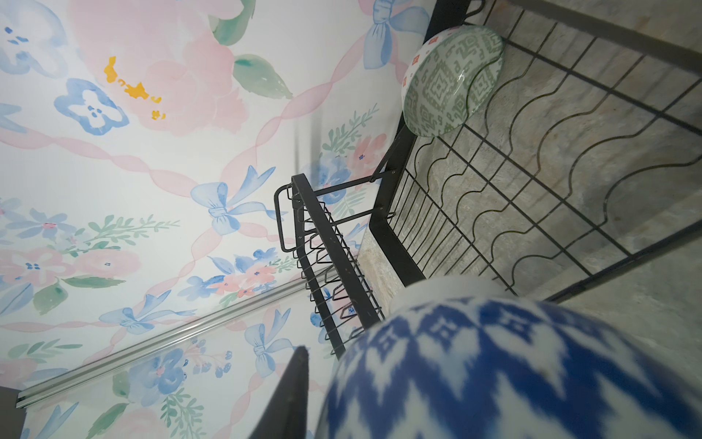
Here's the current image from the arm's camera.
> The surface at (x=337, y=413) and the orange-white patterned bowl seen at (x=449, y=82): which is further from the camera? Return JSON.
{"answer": "orange-white patterned bowl seen at (x=449, y=82)"}
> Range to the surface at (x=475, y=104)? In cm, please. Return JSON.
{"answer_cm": 31.0}
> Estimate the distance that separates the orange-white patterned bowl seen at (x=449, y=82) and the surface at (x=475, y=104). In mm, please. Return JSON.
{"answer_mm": 46}
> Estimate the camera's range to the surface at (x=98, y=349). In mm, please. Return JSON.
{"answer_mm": 633}
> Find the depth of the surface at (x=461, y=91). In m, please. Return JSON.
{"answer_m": 0.324}
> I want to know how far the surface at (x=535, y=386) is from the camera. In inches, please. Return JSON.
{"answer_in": 1.7}
